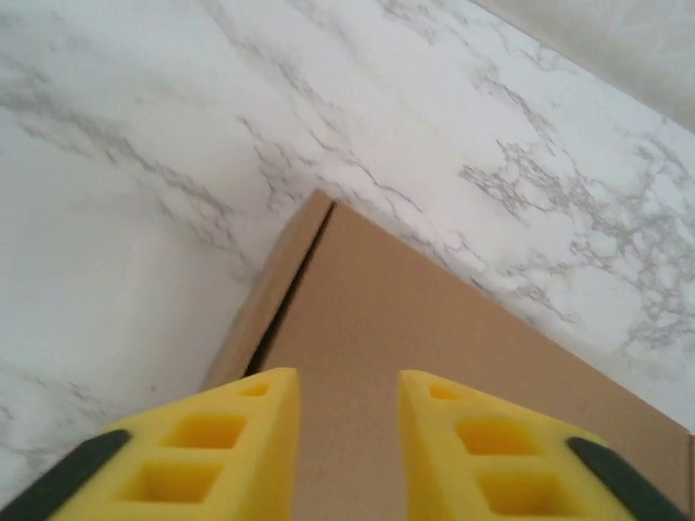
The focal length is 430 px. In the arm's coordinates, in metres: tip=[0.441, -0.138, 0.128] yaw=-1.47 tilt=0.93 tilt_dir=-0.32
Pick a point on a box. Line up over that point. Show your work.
Box: at (349, 306)
Where the gripper would land: (229, 390)
Offset right in the image ≈ 0.035 m
Offset up in the image ≈ 0.034 m
Image right, in the arm's axes = (cos(yaw), sin(yaw)) = (cos(-1.47), sin(-1.47)) = (0.101, -0.995)
Image up, in the arm's axes = (-sin(yaw), cos(yaw)) = (0.995, 0.101)
Move = offset right × image right + offset up × image up = 0.035 × (0.101, -0.995) + 0.034 × (0.995, 0.101) = (0.037, -0.031) m
New position = tip + move = (0.441, -0.138) + (0.037, -0.031) = (0.478, -0.169) m
Length of the move = √(0.037² + (-0.031)²) = 0.048 m
Lined up to begin with (within 0.02 m)? 0.048 ≥ 0.02, so no
